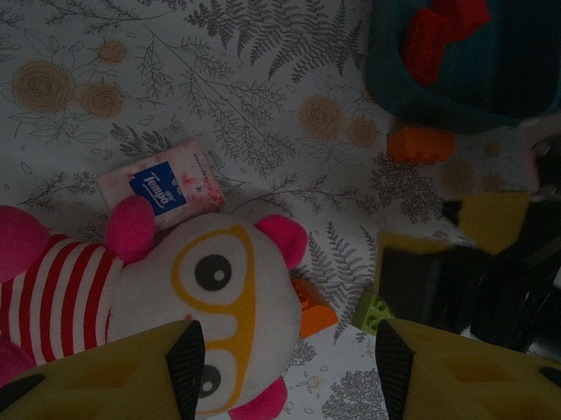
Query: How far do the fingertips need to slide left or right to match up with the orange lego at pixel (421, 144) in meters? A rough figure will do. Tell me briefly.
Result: 0.11 meters right.
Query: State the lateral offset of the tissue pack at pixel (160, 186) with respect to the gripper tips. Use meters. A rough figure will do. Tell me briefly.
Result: Probably 0.09 meters left.
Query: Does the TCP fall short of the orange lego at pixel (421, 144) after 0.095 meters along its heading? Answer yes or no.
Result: yes
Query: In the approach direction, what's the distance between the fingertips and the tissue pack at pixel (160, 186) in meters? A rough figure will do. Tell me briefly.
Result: It's 0.15 meters.
